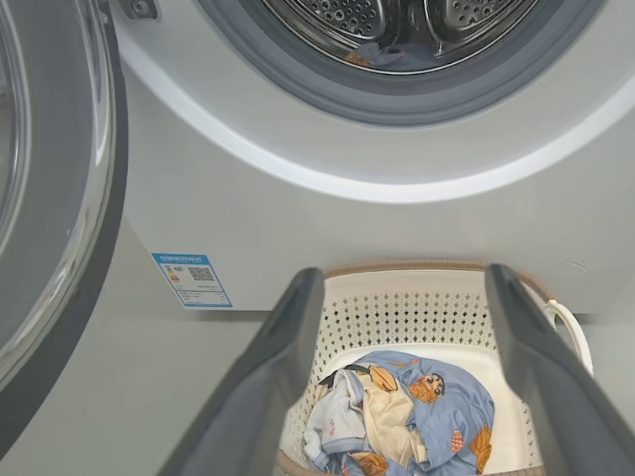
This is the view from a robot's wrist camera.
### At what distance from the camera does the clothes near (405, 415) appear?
approx. 0.419 metres

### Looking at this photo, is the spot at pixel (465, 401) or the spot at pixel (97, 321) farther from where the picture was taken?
the spot at pixel (97, 321)

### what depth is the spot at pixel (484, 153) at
approx. 0.364 metres

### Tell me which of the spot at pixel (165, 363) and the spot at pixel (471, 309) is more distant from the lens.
the spot at pixel (165, 363)

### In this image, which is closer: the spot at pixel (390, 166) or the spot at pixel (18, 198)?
the spot at pixel (18, 198)

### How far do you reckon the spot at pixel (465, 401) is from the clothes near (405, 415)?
approx. 0.063 metres

